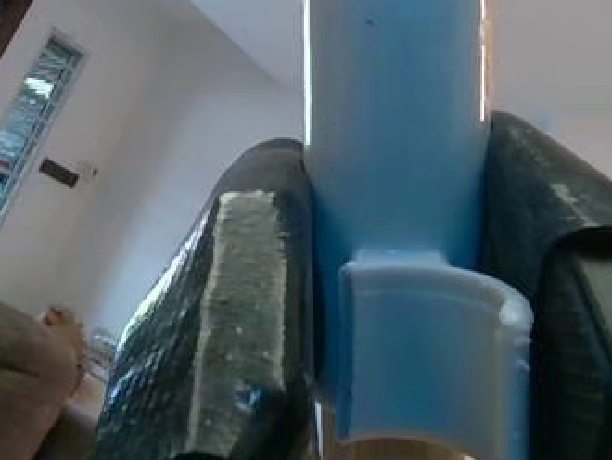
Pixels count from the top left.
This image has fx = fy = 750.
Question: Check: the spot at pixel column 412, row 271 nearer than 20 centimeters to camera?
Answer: yep

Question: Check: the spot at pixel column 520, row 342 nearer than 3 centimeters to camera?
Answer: nope

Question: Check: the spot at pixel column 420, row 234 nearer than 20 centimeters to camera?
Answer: yep

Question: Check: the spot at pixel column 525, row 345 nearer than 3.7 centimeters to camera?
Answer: nope

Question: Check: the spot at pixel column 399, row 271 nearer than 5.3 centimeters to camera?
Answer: nope

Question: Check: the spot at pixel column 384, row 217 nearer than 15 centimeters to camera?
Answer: yep

